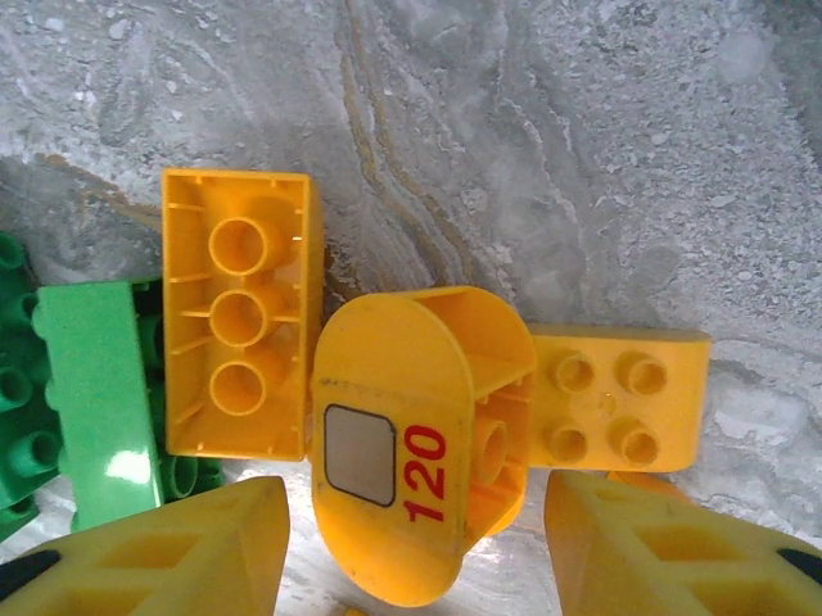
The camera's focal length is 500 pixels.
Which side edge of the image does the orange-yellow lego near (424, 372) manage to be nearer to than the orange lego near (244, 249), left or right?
right
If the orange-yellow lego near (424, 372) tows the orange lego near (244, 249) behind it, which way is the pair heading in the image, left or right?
right
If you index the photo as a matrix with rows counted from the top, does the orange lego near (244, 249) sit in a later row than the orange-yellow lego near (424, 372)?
no
